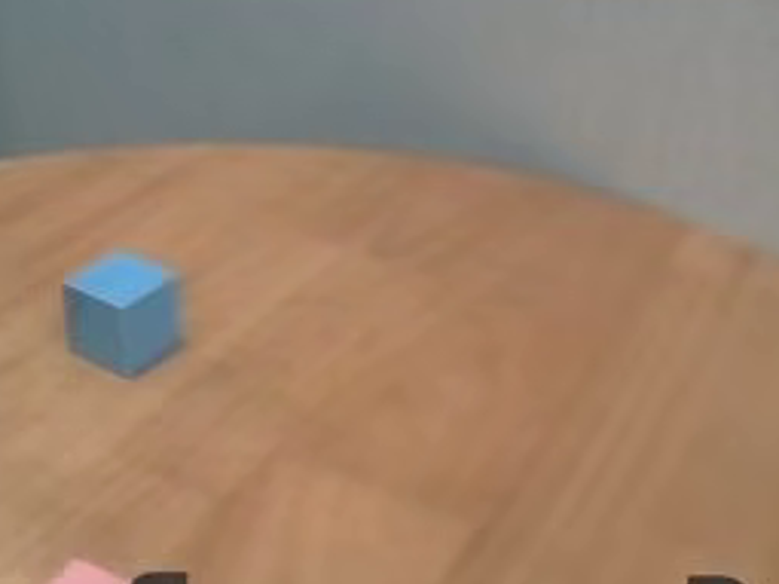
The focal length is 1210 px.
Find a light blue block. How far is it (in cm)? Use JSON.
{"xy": [123, 301], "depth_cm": 42.5}
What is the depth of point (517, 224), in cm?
55.1
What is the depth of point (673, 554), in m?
0.367
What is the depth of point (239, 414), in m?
0.422
